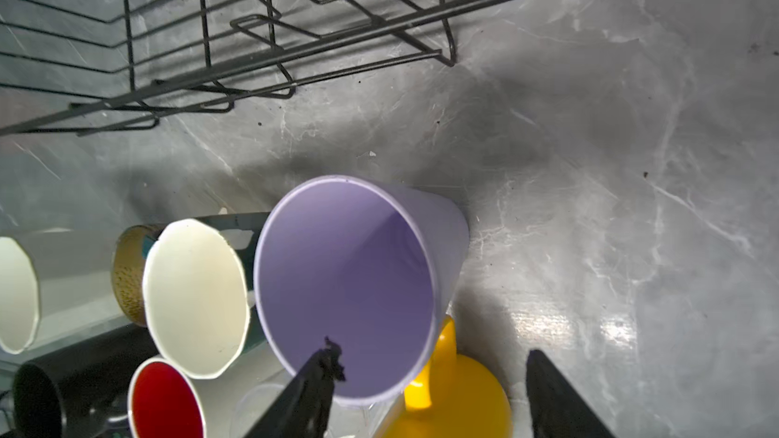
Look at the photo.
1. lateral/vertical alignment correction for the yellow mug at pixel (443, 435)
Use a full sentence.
In its own frame, the gripper should go toward the yellow mug at pixel (443, 435) by 11 mm to the right and 92 mm down.
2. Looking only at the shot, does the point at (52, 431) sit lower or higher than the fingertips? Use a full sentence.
In the shot, the point at (52, 431) appears lower than the fingertips.
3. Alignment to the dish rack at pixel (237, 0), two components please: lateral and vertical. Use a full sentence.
Aligning the claw with the dish rack in the gripper's frame takes 176 mm to the left and 100 mm up.
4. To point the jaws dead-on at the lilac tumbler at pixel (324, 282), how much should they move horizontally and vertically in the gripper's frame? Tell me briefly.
You'd move 52 mm to the left and 32 mm down.
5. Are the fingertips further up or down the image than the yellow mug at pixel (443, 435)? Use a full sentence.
The fingertips are further up in the image.
